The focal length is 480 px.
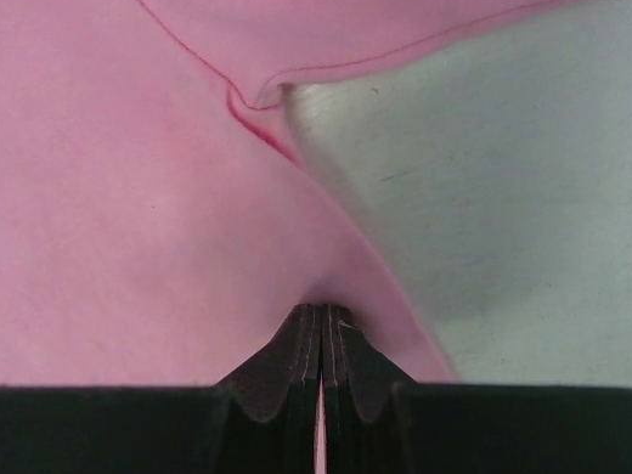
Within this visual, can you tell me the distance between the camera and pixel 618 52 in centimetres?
11.3

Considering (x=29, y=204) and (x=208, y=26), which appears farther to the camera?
(x=29, y=204)

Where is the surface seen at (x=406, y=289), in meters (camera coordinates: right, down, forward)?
(0.027, 0.016, 0.143)

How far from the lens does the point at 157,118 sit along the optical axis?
0.129 m

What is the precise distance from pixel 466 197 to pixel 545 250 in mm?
31

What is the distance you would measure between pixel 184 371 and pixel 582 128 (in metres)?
0.142

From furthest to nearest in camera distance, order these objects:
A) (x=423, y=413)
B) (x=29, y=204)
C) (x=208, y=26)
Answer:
(x=29, y=204)
(x=208, y=26)
(x=423, y=413)

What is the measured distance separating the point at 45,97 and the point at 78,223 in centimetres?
3.7

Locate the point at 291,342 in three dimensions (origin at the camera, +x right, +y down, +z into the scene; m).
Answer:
(-0.005, 0.023, 0.104)

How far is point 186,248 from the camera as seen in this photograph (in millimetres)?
144

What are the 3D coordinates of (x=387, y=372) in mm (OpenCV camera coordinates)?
(13, 25, 87)

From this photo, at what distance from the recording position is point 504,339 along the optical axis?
15.0 cm

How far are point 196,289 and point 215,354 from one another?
0.081ft

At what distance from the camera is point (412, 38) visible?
4.52 inches

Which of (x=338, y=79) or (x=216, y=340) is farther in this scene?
(x=216, y=340)

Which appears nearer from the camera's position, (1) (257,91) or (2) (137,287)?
(1) (257,91)

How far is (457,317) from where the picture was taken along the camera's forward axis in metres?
0.146

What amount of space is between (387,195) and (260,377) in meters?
0.066

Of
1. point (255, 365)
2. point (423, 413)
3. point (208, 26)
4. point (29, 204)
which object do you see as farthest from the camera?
point (29, 204)

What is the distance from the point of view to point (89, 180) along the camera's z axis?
13.8cm

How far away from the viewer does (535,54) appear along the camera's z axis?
114 millimetres

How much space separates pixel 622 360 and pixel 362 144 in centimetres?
11.1

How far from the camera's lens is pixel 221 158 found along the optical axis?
13.1 cm
